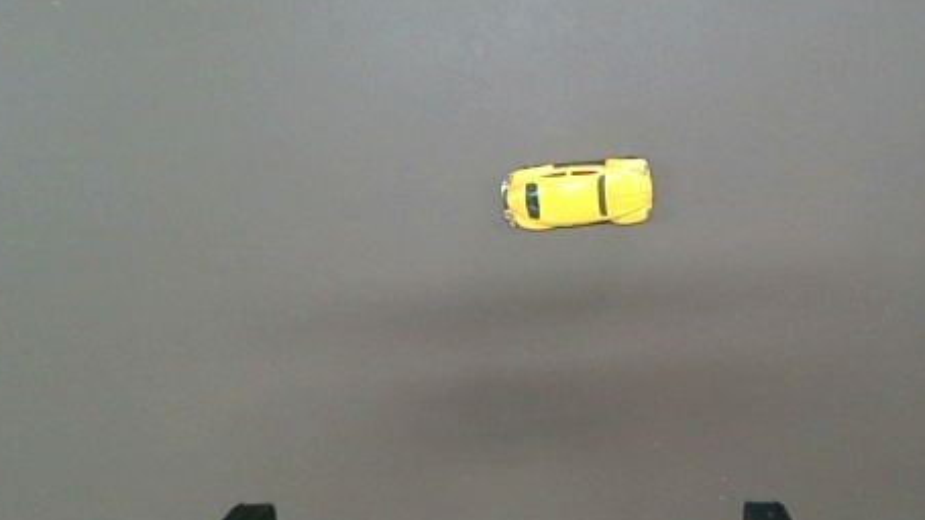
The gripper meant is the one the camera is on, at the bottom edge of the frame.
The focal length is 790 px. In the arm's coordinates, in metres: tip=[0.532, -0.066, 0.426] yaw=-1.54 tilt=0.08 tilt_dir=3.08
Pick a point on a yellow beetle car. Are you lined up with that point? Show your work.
Yellow beetle car: pixel (577, 192)
Spot straight below the gripper: (552, 209)
Gap right in the image ~ 0.018 m
Gap up in the image ~ 0.011 m
Image right, in the arm's axes = (cos(yaw), sin(yaw)) = (cos(-1.54), sin(-1.54)) = (0.031, -1.000)
Image up, in the arm's axes = (-sin(yaw), cos(yaw)) = (1.000, 0.031)
Move = gap right * image right + gap up * image up = 0.018 * (0.031, -1.000) + 0.011 * (1.000, 0.031) = (0.012, -0.018) m
Goal = tip + move = (0.532, -0.066) + (0.012, -0.018) = (0.544, -0.084) m
Length of the move = sqrt(0.012**2 + (-0.018)**2) = 0.022 m
Lined up (within 0.02 m)? 0.022 >= 0.02, so no
